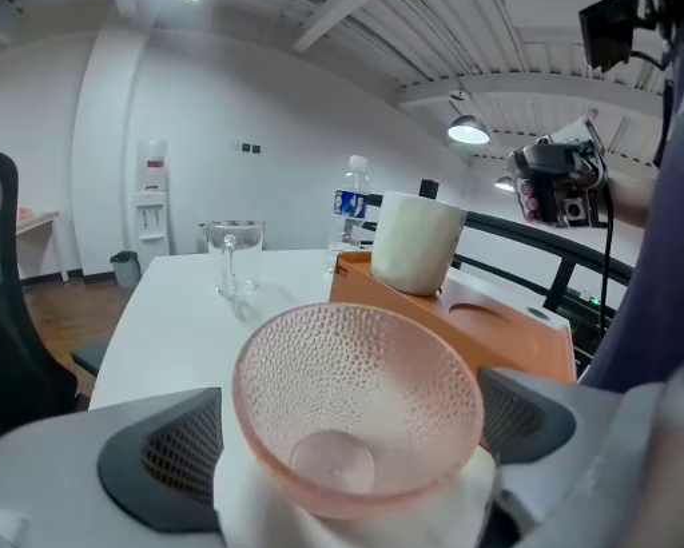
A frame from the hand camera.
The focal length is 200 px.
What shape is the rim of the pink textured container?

Its rim is round.

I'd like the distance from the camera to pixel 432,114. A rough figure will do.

It's roughly 3.1 metres from the lens.

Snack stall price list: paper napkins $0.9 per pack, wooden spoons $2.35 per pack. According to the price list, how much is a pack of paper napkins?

A pack of paper napkins is $0.9.

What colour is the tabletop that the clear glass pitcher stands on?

The tabletop is white.

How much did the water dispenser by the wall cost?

I can't tell what the water dispenser cost from the photo.

